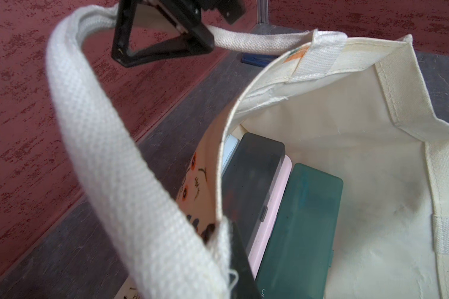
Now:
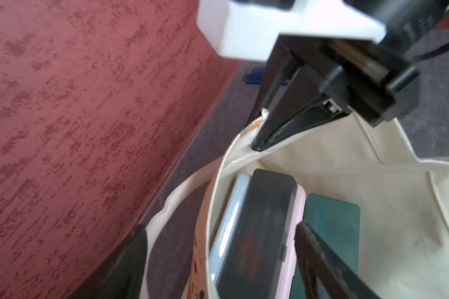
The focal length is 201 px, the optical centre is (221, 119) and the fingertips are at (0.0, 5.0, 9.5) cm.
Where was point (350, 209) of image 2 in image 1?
[334, 181]
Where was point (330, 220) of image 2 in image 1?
[313, 190]
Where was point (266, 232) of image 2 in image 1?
[248, 193]
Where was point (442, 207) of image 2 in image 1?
[431, 176]
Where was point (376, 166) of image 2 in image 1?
[384, 130]
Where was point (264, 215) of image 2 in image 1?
[248, 177]
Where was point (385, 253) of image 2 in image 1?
[362, 223]
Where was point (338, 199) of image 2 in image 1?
[323, 171]
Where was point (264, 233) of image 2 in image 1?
[246, 193]
